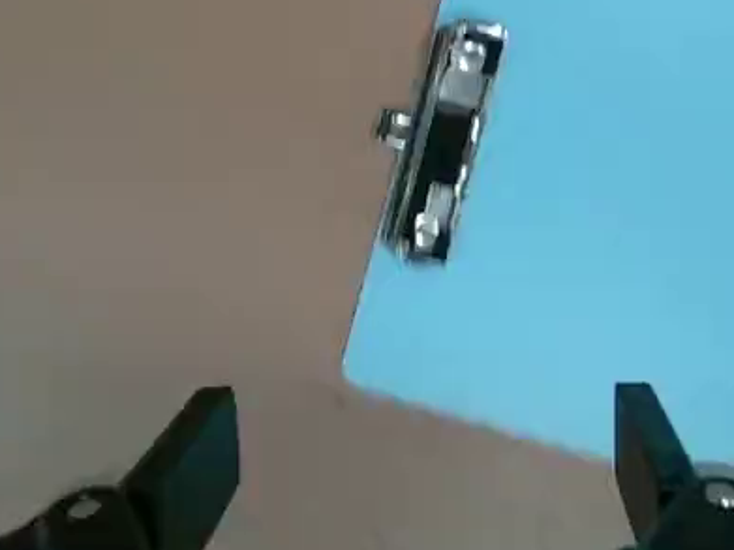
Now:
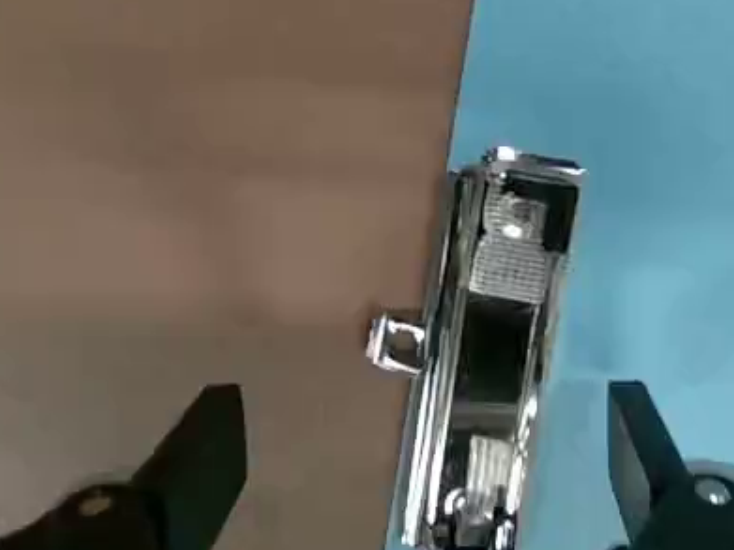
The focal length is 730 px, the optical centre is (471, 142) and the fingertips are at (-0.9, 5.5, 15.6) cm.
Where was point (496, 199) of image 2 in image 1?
[459, 44]
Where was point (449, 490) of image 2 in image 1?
[415, 214]
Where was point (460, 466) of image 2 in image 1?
[421, 201]
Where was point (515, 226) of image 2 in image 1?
[467, 61]
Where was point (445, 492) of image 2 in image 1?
[413, 212]
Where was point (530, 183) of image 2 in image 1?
[478, 34]
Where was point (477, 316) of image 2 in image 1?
[441, 116]
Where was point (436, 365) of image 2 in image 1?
[415, 137]
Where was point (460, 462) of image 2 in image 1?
[418, 204]
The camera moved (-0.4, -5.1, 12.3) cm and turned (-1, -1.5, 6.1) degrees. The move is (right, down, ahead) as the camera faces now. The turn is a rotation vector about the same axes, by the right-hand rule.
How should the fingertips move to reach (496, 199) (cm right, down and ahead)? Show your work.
Match in image 1: (459, 44)
Lens distortion: small
Corrected for the turn = (459, 44) rotated by (1, 1.5, -6.1) degrees = (467, 32)
Parallax in y = 32 - 199 = -167 px
Pixels from centre = 32 - 142 = -110 px
Depth = (focal length * move down - pixels from centre * move ahead) / parallax = (730 * (-5.1) - (-110) * 12.3) / (-167) = (-3723 - (-1353)) / (-167) = -2370 / (-167) = 14.2 cm
Right of the camera = (x - centre x) * depth / focal length = (496 - 471) * 14.2 / 730 = 0.5 cm
Down from the camera = (y - centre y) * depth / focal length = (199 - 142) * 14.2 / 730 = 1.1 cm
Offset = (right, down, depth) - fingertips = (0.5, 1.1, 14.2) - (-0.9, 5.5, 15.6) = (1.4, -4.4, -1.4) cm
Would the fingertips close on that exact spot? no
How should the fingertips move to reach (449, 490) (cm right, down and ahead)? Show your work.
Match in image 1: (415, 214)
Lens distortion: small
Corrected for the turn = (415, 214) rotated by (1, 1.5, -6.1) degrees = (441, 206)
Parallax in y = 206 - 490 = -284 px
Pixels from centre = 206 - 142 = 64 px
Depth = (focal length * move down - pixels from centre * move ahead) / parallax = (730 * (-5.1) - 64 * 12.3) / (-284) = (-3723 - 787.2) / (-284) = -4510.2 / (-284) = 15.9 cm
Right of the camera = (x - centre x) * depth / focal length = (449 - 471) * 15.9 / 730 = -0.5 cm
Down from the camera = (y - centre y) * depth / focal length = (490 - 142) * 15.9 / 730 = 7.6 cm
Offset = (right, down, depth) - fingertips = (-0.5, 7.6, 15.9) - (-0.9, 5.5, 15.6) = (0.4, 2.1, 0.3) cm
Would the fingertips close on that exact spot? no
